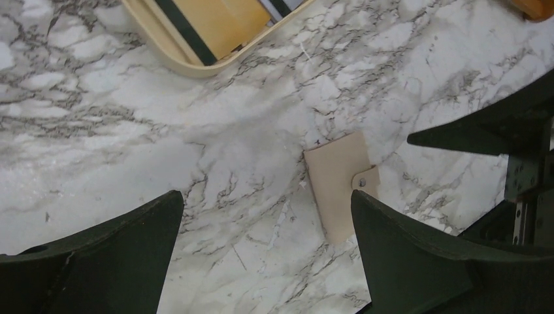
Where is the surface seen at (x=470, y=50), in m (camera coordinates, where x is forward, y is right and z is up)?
(0.394, 0.269, 0.154)

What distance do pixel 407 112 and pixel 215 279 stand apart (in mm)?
291

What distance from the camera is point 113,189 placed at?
22.5 cm

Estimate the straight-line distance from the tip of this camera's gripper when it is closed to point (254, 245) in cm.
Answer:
14.5

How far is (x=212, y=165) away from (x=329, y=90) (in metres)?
0.146

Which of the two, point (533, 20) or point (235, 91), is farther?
point (533, 20)

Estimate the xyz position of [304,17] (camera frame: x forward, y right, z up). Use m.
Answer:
(0.285, 0.025, 0.144)

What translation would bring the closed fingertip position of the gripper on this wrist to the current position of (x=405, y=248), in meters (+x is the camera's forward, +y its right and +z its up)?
(-0.062, 0.046, -0.008)

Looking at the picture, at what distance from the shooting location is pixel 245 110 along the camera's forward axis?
26.6 centimetres

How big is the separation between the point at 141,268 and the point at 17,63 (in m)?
0.196

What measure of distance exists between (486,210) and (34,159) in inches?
21.69

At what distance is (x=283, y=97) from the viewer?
0.281 m

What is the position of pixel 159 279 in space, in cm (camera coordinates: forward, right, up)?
(11.9, -5.1, -5.0)

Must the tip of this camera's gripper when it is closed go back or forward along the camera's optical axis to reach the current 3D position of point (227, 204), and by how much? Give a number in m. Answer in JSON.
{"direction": "forward", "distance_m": 0.115}

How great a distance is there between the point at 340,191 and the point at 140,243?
233mm

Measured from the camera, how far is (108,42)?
21.8 cm

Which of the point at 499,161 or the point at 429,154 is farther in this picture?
the point at 499,161

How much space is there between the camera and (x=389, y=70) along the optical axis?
336 mm

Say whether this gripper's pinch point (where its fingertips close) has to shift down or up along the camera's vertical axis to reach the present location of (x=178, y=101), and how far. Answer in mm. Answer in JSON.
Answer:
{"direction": "up", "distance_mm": 69}

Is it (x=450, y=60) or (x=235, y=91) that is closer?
(x=235, y=91)

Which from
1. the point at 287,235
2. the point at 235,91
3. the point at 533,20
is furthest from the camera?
the point at 533,20

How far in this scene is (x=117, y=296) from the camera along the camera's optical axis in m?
0.088

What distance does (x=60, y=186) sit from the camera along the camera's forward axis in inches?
8.28

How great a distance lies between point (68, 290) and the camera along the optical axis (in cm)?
6.7

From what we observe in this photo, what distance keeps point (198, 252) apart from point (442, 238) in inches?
8.63

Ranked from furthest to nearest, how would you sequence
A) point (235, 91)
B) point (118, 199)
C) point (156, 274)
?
1. point (235, 91)
2. point (118, 199)
3. point (156, 274)

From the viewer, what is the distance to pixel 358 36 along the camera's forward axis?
314 millimetres
